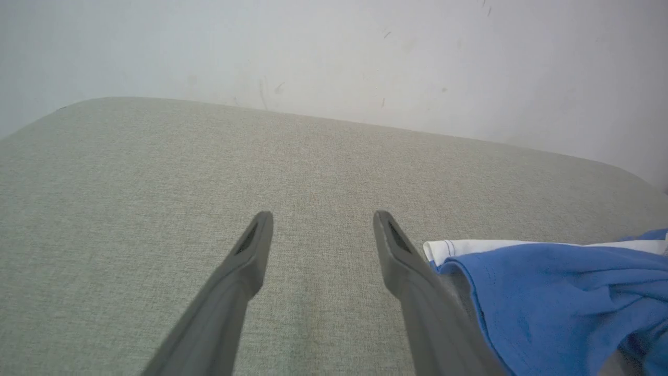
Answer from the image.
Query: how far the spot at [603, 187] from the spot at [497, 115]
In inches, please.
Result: About 11 in
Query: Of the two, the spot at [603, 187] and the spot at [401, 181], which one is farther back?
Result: The spot at [603, 187]
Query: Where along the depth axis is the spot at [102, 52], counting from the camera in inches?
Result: About 19 in
